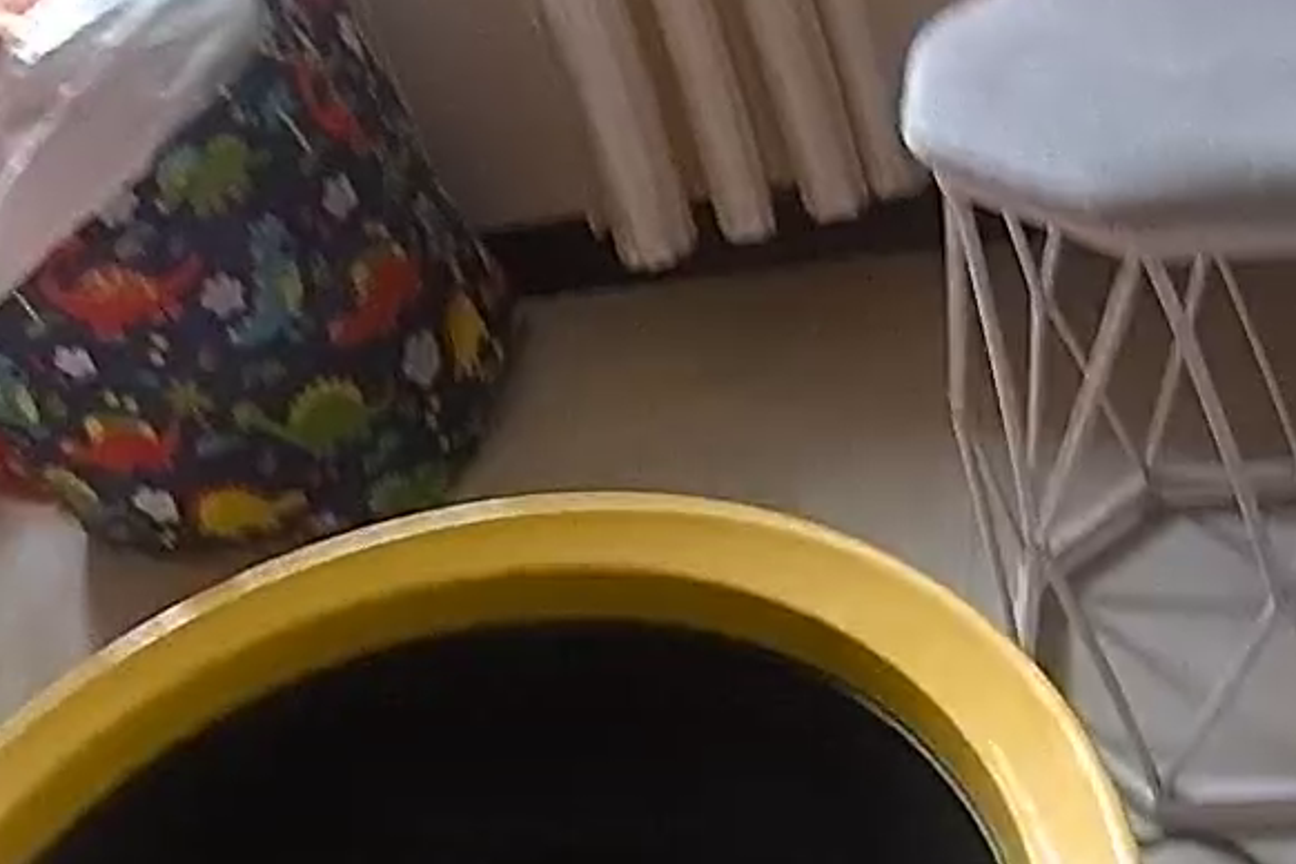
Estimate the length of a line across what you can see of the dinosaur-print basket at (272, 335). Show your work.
Physical size ≈ 50.6 cm
Opposite edges: (98, 535), (418, 144)
Size in pixels = √((418 - 98)² + (535 - 144)²) = 505 px
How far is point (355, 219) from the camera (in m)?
1.193
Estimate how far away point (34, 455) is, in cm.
132.3
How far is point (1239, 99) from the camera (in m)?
0.533
